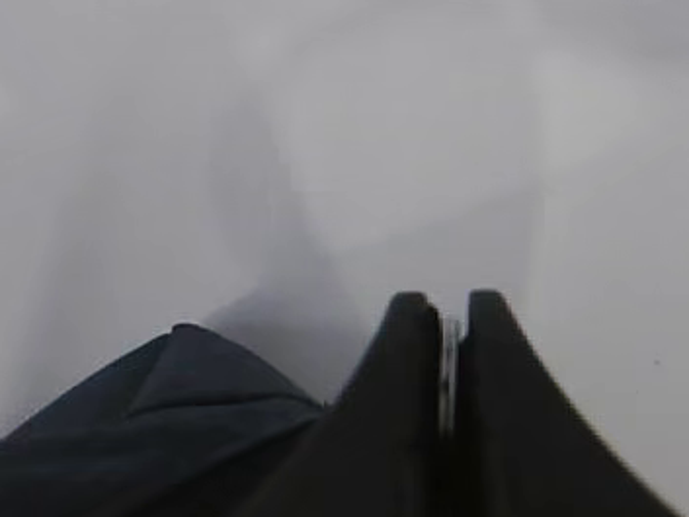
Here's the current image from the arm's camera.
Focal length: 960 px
Ranking the spot at pixel x=324, y=447 and the spot at pixel x=654, y=414 by distance from the camera, which comes out farther? Format: JSON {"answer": "spot at pixel x=654, y=414"}
Looking from the camera, how much further away is the spot at pixel x=153, y=51 than the spot at pixel x=330, y=457 in millimeters? Roughly is fine. Format: JSON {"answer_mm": 213}
distance from camera to the spot at pixel x=444, y=227 in millimeters? Roughly is fine. Format: JSON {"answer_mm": 262}
For this image, determine the depth of the spot at pixel x=358, y=8. (Unit: millimeters) Roughly is fine. Format: JSON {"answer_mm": 280}
